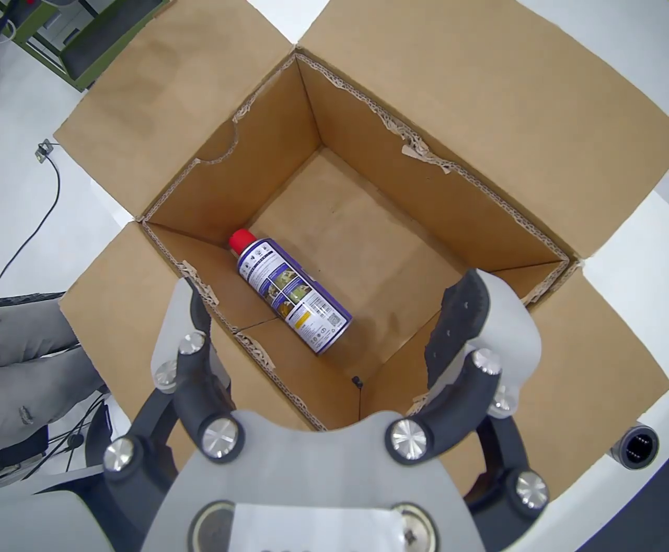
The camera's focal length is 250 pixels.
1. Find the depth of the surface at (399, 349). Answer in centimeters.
Around 33.0 centimeters.
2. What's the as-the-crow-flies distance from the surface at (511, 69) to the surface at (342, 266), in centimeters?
Around 26.5 centimeters.
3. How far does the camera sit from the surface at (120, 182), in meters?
Around 0.233 meters.
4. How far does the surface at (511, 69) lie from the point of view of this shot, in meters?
Around 0.172 meters.
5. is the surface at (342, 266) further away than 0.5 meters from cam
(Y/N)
N.
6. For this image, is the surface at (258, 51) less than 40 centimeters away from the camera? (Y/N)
Y.
